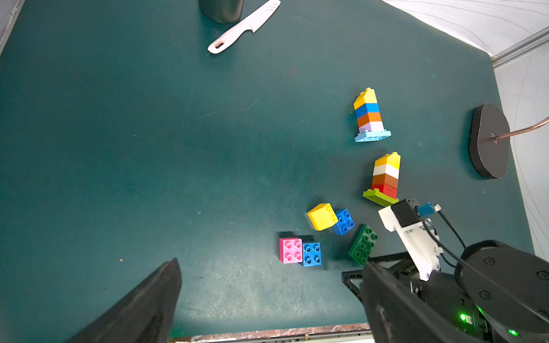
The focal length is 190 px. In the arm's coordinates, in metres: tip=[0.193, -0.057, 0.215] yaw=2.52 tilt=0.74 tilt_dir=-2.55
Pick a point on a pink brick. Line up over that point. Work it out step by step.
Pink brick: pixel (290, 244)
Where the gripper would land: (230, 234)
Gap right in the picture ≈ 0.090 m
Gap up in the picture ≈ -0.016 m
Picture right, in the arm's axes = (cos(yaw), sin(yaw)) = (cos(2.52), sin(2.52)) = (-0.813, 0.582)
Picture up, in the arm's axes = (-sin(yaw), cos(yaw)) = (-0.582, -0.813)
Move = gap right · picture right + gap up · picture up = 0.090 · (-0.813, 0.582) + (-0.016) · (-0.582, -0.813) = (-0.064, 0.065) m
New position = tip + move = (0.193, -0.057) + (-0.064, 0.065) = (0.129, 0.008) m
Length of the move = √((-0.064)² + 0.065²) = 0.091 m
Lined up before the move (within 0.02 m)? 0.091 ≥ 0.02, so no
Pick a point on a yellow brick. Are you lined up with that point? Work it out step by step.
Yellow brick: pixel (323, 217)
Where the gripper would land: (230, 234)
Gap right in the picture ≈ 0.146 m
Gap up in the picture ≈ 0.022 m
Picture right, in the arm's axes = (cos(yaw), sin(yaw)) = (cos(2.52), sin(2.52)) = (-0.813, 0.582)
Picture up, in the arm's axes = (-sin(yaw), cos(yaw)) = (-0.582, -0.813)
Move = gap right · picture right + gap up · picture up = 0.146 · (-0.813, 0.582) + 0.022 · (-0.582, -0.813) = (-0.132, 0.067) m
New position = tip + move = (0.193, -0.057) + (-0.132, 0.067) = (0.061, 0.010) m
Length of the move = √((-0.132)² + 0.067²) = 0.148 m
Lined up (within 0.02 m)? 0.148 ≥ 0.02, so no
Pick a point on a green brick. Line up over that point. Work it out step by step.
Green brick: pixel (367, 238)
Where the gripper would land: (230, 234)
Gap right in the picture ≈ 0.238 m
Gap up in the picture ≈ -0.014 m
Picture right, in the arm's axes = (cos(yaw), sin(yaw)) = (cos(2.52), sin(2.52)) = (-0.813, 0.582)
Picture up, in the arm's axes = (-sin(yaw), cos(yaw)) = (-0.582, -0.813)
Move = gap right · picture right + gap up · picture up = 0.238 · (-0.813, 0.582) + (-0.014) · (-0.582, -0.813) = (-0.185, 0.150) m
New position = tip + move = (0.193, -0.057) + (-0.185, 0.150) = (0.008, 0.093) m
Length of the move = √((-0.185)² + 0.150²) = 0.238 m
Lined up before the move (within 0.02 m)? 0.238 ≥ 0.02, so no
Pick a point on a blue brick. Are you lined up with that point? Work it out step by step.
Blue brick: pixel (344, 225)
Where the gripper would land: (230, 234)
Gap right in the picture ≈ 0.191 m
Gap up in the picture ≈ 0.009 m
Picture right, in the arm's axes = (cos(yaw), sin(yaw)) = (cos(2.52), sin(2.52)) = (-0.813, 0.582)
Picture up, in the arm's axes = (-sin(yaw), cos(yaw)) = (-0.582, -0.813)
Move = gap right · picture right + gap up · picture up = 0.191 · (-0.813, 0.582) + 0.009 · (-0.582, -0.813) = (-0.161, 0.104) m
New position = tip + move = (0.193, -0.057) + (-0.161, 0.104) = (0.032, 0.047) m
Length of the move = √((-0.161)² + 0.104²) = 0.192 m
Lined up (within 0.02 m)? 0.192 ≥ 0.02, so no
